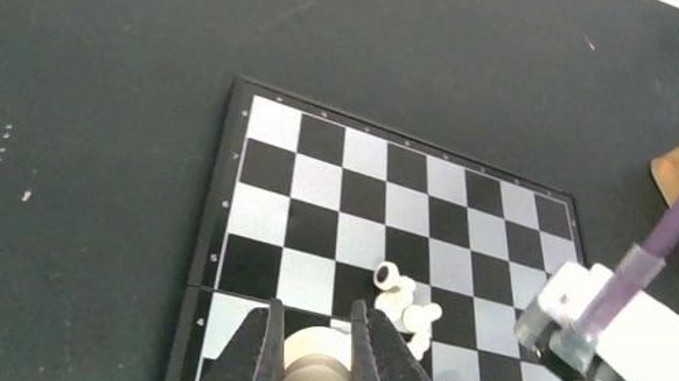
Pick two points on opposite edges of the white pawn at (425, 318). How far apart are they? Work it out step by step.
Physical span ≈ 2.1 cm
Opposite edges: (402, 320), (439, 317)
Span in the image = √((439 − 402)² + (320 − 317)²) = 37 px
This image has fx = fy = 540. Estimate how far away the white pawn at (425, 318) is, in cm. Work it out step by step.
Depth = focal length × physical span / span in the image = 540 × 2.1 / 37 = 30.6 cm
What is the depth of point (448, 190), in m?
0.37
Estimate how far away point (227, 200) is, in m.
0.29
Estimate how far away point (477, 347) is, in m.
0.31
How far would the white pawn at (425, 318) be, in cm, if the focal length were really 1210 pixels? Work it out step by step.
Depth = focal length × physical span / span in the image = 1210 × 2.1 / 37 = 68.7 cm
